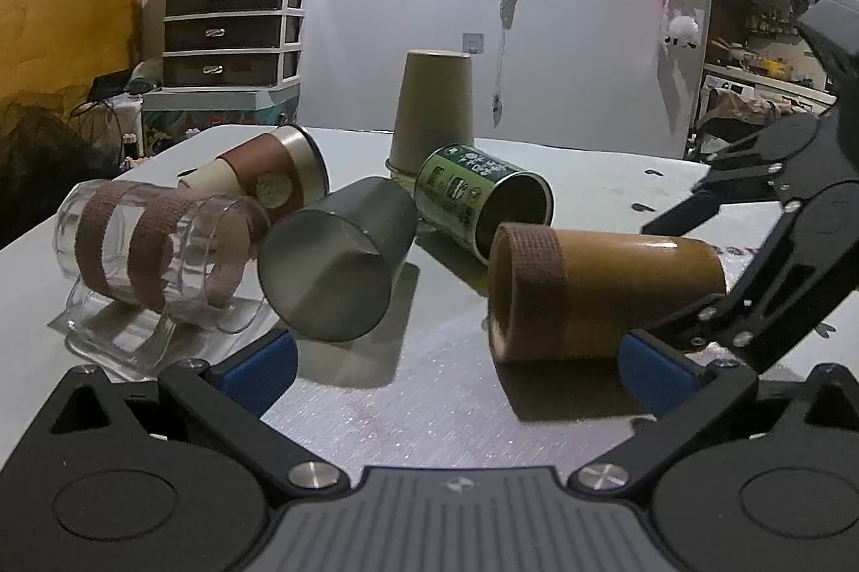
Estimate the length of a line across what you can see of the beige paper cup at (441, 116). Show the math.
Physical span ≈ 6.5 cm
Edges: (397, 109), (473, 121)
Span in pixels = √((473 − 397)² + (121 − 109)²) = 77 px
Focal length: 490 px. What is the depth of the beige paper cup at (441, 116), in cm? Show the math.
Distance = focal length × physical span / span in pixels = 490 × 6.5 / 77 = 41.4 cm
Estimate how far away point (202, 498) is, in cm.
5.1
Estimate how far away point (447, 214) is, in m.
0.34
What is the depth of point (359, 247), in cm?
23.4
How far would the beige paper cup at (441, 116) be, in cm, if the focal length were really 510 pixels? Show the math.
Distance = focal length × physical span / span in pixels = 510 × 6.5 / 77 = 43.1 cm
